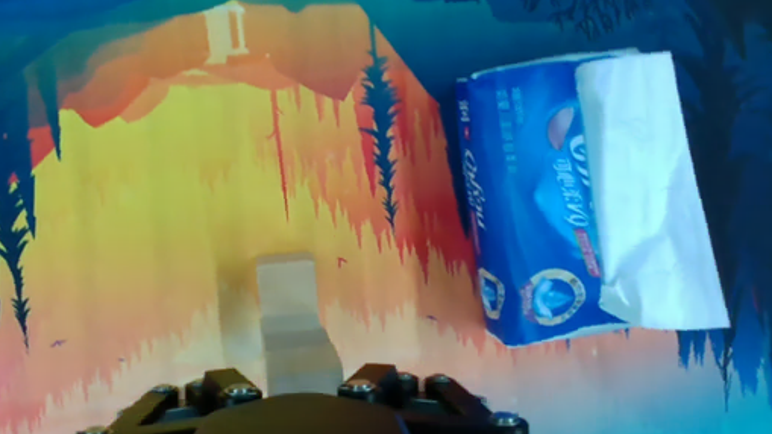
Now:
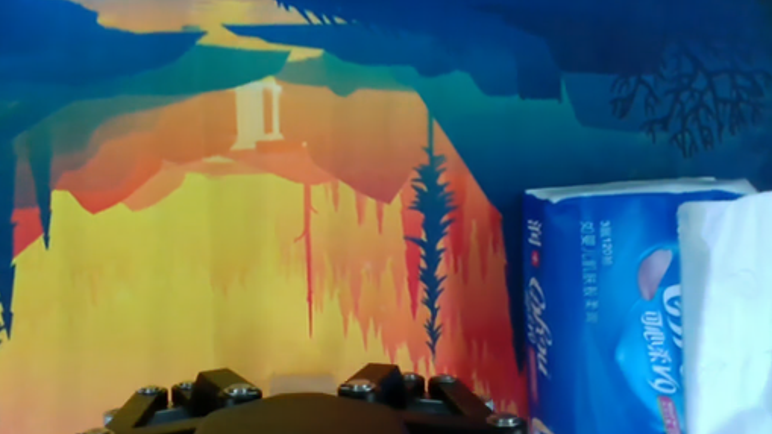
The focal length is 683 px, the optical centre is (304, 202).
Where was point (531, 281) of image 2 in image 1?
[466, 153]
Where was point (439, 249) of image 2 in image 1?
[389, 137]
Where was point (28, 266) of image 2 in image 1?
[44, 175]
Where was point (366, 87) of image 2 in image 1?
[314, 3]
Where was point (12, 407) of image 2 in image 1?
[42, 298]
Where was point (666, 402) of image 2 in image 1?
[581, 234]
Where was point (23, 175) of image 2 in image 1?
[34, 99]
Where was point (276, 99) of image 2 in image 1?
[240, 19]
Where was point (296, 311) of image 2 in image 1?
[273, 199]
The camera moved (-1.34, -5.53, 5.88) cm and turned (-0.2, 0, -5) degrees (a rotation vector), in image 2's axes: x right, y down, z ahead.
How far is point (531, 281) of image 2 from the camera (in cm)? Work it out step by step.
In image 1: (466, 153)
Lens distortion: small
With the camera's turn undone = (466, 153) rotated by (0.2, 0, 5) degrees = (470, 165)
Parallax in y = 165 - 281 = -116 px
Pixels from centre = 165 - 202 = -37 px
Depth = (focal length * move down - pixels from centre * move ahead) / parallax = (683 * (-5.53) - (-37) * 5.88) / (-116) = (-3776.99 - (-217.56)) / (-116) = -3559.43 / (-116) = 30.7 cm
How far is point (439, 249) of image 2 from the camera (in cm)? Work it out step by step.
In image 1: (389, 137)
Lens distortion: small
With the camera's turn undone = (389, 137) rotated by (0.2, 0, 5) degrees = (394, 142)
Parallax in y = 142 - 249 = -107 px
Pixels from centre = 142 - 202 = -60 px
Depth = (focal length * move down - pixels from centre * move ahead) / parallax = (683 * (-5.53) - (-60) * 5.88) / (-107) = (-3776.99 - (-352.8)) / (-107) = -3424.19 / (-107) = 32.0 cm
